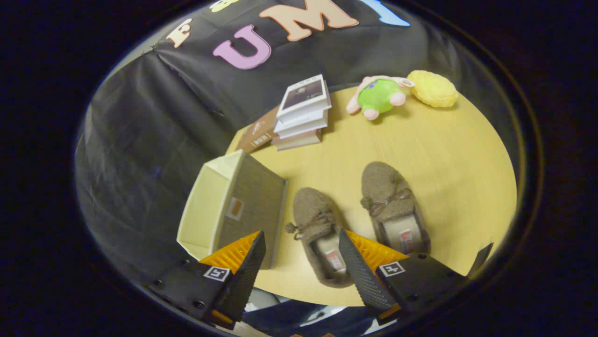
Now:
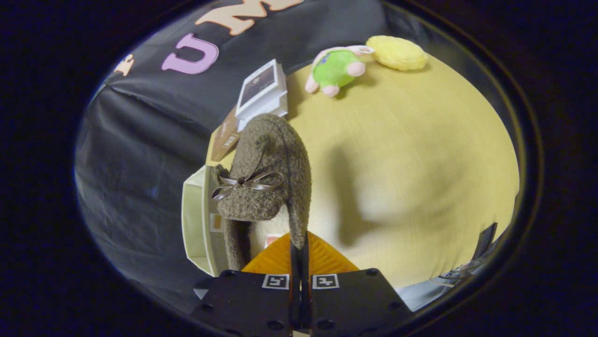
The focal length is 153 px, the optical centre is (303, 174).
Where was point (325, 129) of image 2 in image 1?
[359, 148]
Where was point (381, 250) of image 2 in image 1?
hidden
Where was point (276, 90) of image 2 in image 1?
[322, 102]
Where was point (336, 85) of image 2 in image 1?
[376, 110]
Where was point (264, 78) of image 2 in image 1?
[310, 90]
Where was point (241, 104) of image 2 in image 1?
[283, 107]
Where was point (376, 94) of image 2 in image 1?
[409, 126]
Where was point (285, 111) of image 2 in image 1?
[325, 124]
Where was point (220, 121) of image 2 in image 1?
[251, 120]
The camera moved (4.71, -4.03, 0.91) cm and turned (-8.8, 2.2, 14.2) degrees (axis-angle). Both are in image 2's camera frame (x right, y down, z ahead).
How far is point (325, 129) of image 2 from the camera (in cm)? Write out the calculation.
In image 1: (359, 148)
Lens distortion: too large to triangulate
Estimated depth ~ 34.3 cm
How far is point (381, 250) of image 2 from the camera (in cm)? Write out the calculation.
In image 1: hidden, so can't triangulate
Estimated depth ~ 20.1 cm
